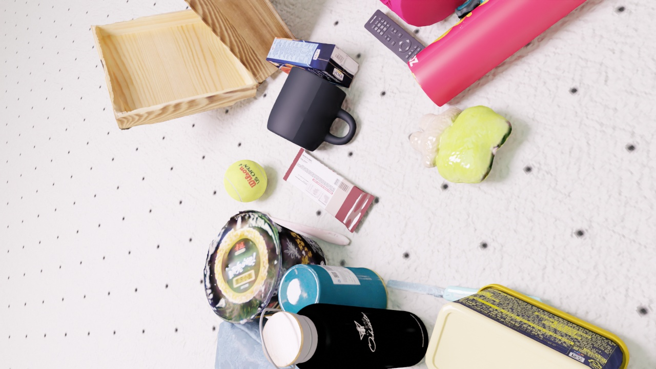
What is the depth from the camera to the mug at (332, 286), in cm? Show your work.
Opposite edges: (277, 291), (385, 286)
True span across the view ≈ 12.3 cm
Span in pixels = √((385 - 277)² + (291 - 286)²) = 108 px
Focal length ≈ 470 px
Distance = focal length · true span / span in pixels = 470 · 12.3 / 108 = 53.5 cm
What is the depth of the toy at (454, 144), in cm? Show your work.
Opposite edges: (410, 136), (509, 136)
True span across the view ≈ 11.3 cm
Span in pixels = 509 - 410 = 99 px
Distance = focal length · true span / span in pixels = 470 · 11.3 / 99 = 53.6 cm
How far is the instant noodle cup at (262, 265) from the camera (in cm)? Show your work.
Opposite edges: (215, 313), (311, 239)
True span across the view ≈ 15.8 cm
Span in pixels = √((311 - 215)² + (313 - 239)²) = 121 px
Distance = focal length · true span / span in pixels = 470 · 15.8 / 121 = 61.4 cm
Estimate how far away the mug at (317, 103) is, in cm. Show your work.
Opposite edges: (278, 95), (355, 133)
True span across the view ≈ 12.0 cm
Span in pixels = √((355 - 278)² + (133 - 95)²) = 86 px
Distance = focal length · true span / span in pixels = 470 · 12.0 / 86 = 65.6 cm
